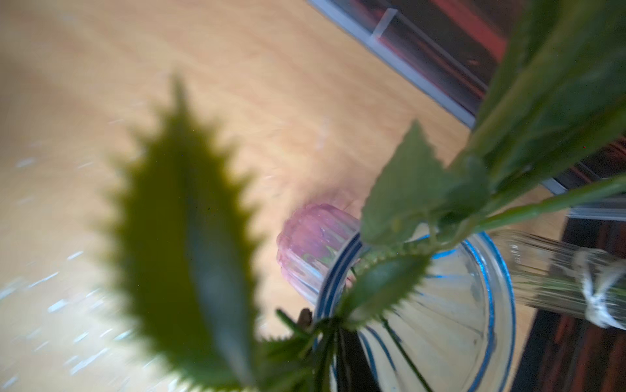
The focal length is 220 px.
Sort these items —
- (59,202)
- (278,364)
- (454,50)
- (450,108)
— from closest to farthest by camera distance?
(278,364) < (59,202) < (454,50) < (450,108)

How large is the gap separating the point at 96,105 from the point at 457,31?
45.5 cm

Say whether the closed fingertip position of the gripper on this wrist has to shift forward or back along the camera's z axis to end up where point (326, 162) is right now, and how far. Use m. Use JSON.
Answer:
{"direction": "forward", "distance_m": 0.221}

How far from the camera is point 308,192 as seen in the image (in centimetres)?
30.9

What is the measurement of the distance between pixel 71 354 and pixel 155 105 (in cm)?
28.1

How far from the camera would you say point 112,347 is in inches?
9.94

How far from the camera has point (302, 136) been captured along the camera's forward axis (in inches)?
12.20

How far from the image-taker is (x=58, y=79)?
251mm

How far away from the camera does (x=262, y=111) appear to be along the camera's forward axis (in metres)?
0.299

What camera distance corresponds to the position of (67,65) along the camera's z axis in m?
0.253

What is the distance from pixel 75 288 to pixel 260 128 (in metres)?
0.273

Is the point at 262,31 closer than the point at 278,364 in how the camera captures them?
No

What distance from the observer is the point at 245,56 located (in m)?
0.297

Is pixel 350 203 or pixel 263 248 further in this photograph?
pixel 350 203

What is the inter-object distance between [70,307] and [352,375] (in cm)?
34.7

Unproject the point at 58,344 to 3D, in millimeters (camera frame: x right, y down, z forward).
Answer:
(-285, 154, 242)

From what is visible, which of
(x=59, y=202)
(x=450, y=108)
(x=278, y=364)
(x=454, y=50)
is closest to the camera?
(x=278, y=364)

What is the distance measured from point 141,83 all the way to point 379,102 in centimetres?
31.9

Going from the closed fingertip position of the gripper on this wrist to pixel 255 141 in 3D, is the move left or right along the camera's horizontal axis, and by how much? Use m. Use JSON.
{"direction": "left", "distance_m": 0.083}

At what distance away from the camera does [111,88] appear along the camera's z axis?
26.1cm

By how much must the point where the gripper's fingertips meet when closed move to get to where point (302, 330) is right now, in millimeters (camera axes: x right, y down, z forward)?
(-6, -4, -15)

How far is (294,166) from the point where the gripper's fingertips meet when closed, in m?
0.230

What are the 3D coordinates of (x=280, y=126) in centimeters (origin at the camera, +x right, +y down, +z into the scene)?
(-4.9, -8.7, 30.4)

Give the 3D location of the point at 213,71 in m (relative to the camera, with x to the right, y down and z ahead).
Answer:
(-0.136, -0.150, 0.287)

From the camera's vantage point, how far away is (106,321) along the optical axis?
0.828 feet

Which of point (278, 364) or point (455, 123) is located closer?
point (278, 364)

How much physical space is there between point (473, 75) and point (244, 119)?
0.336 metres
